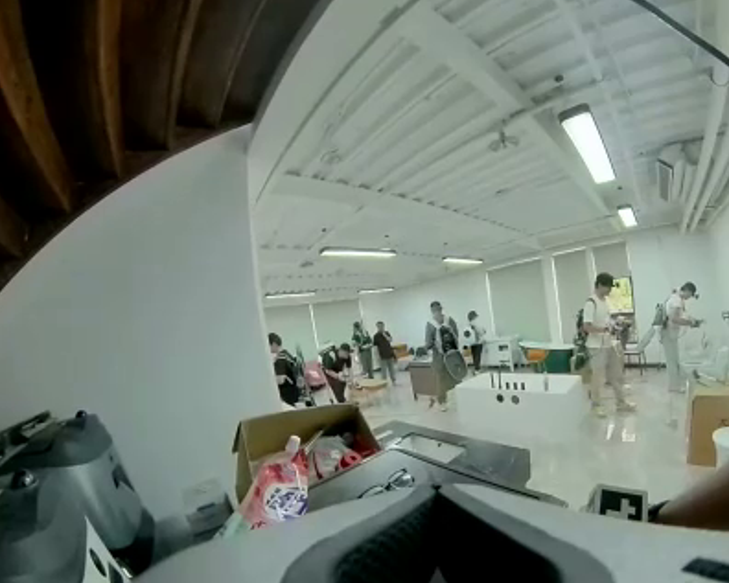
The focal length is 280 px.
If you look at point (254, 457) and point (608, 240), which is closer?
point (254, 457)

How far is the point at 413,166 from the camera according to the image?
2611 millimetres

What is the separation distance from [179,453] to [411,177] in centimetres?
286.4

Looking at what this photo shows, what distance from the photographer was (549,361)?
4.234 m

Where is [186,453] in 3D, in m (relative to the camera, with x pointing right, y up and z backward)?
(-0.945, -0.754, -1.202)

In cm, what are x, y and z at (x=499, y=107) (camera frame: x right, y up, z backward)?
(74.8, 117.0, -148.3)

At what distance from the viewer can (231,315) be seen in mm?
1520

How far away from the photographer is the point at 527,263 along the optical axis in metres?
4.488

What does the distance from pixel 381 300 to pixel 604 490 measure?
5633 mm

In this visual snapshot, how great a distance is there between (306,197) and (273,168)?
1.988ft

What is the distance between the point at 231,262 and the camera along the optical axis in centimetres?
157.8

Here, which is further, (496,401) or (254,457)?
(496,401)

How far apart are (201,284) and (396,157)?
1873 mm

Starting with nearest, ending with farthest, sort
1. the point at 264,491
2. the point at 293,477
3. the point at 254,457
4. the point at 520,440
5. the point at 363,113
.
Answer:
the point at 264,491 → the point at 293,477 → the point at 254,457 → the point at 363,113 → the point at 520,440

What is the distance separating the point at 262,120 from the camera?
58.57 inches

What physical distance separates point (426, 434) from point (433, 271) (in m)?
4.122

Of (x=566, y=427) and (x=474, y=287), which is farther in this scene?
(x=474, y=287)

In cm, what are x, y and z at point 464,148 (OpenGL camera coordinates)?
(68.3, 108.8, -192.6)

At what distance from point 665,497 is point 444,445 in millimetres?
1787

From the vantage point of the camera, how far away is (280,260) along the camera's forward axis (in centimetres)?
458.2

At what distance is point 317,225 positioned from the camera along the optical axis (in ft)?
12.485

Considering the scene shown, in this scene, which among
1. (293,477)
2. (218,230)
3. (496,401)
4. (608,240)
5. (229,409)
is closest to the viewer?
(293,477)

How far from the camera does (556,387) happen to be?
95.13 inches
